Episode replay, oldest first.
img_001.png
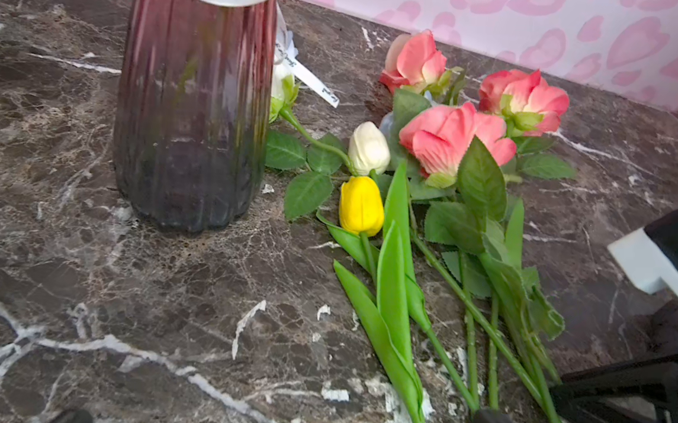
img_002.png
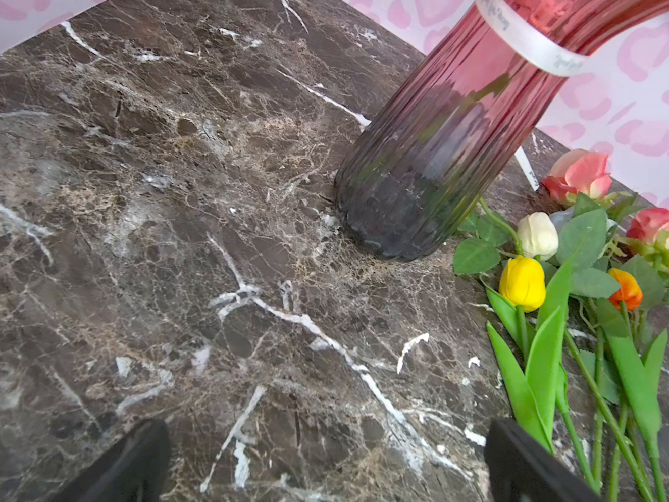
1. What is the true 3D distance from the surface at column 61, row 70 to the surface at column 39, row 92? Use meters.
0.026 meters
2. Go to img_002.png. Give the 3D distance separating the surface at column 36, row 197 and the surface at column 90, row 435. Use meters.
0.137 meters
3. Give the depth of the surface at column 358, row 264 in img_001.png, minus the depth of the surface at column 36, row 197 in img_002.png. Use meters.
0.114 meters
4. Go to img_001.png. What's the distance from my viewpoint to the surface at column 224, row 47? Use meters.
0.173 meters
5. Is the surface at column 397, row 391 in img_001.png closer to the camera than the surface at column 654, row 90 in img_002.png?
Yes
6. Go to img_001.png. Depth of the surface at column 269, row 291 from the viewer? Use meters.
0.274 meters
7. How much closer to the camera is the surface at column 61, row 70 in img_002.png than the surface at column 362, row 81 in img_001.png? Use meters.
0.197 meters
